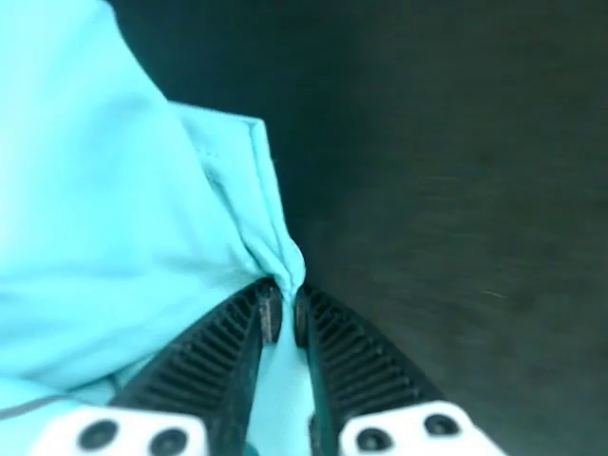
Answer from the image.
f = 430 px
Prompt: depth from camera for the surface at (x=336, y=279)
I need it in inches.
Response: 5.9 in

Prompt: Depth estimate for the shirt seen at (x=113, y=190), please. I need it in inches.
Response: 5.6 in

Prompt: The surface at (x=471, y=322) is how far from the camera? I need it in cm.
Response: 15.3 cm

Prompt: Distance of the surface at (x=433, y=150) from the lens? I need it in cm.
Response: 14.1 cm

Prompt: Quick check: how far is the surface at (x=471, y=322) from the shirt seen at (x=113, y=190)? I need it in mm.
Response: 131 mm

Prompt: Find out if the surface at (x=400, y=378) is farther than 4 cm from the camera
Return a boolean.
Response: true

